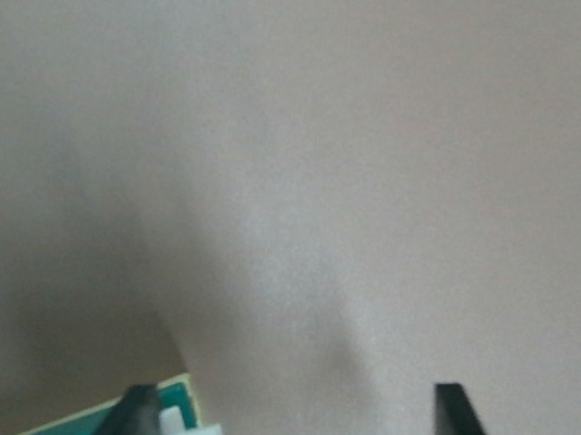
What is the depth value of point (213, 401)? 22.0 centimetres
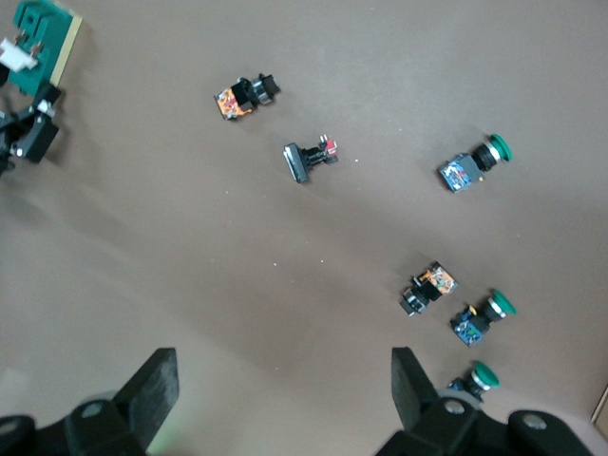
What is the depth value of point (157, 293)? 56.5 centimetres
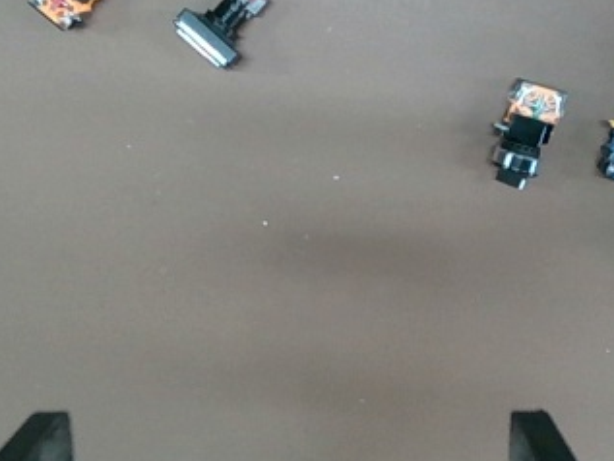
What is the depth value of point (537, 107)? 52.0 centimetres
